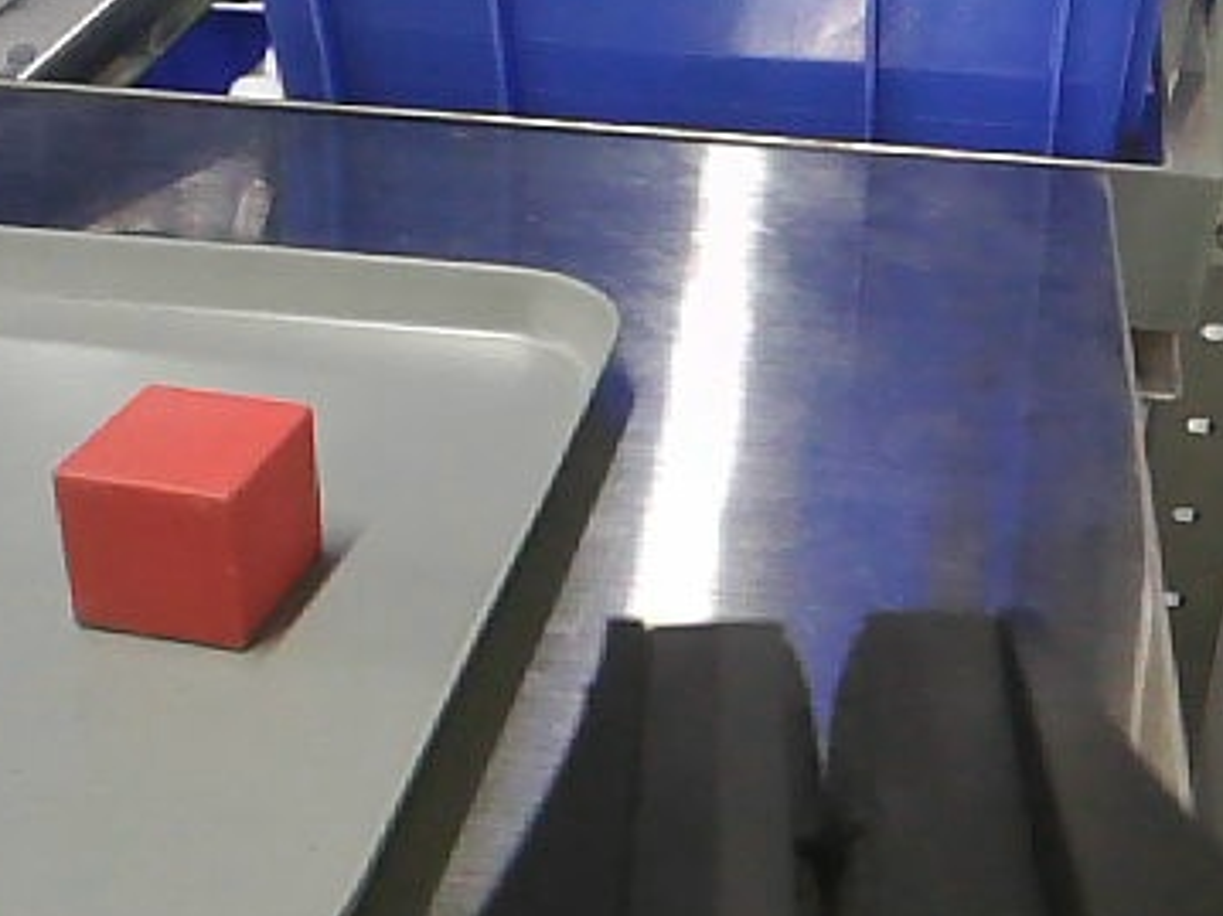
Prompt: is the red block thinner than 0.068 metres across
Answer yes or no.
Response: Yes

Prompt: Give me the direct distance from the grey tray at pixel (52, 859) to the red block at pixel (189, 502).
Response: About 0.066 metres apart.

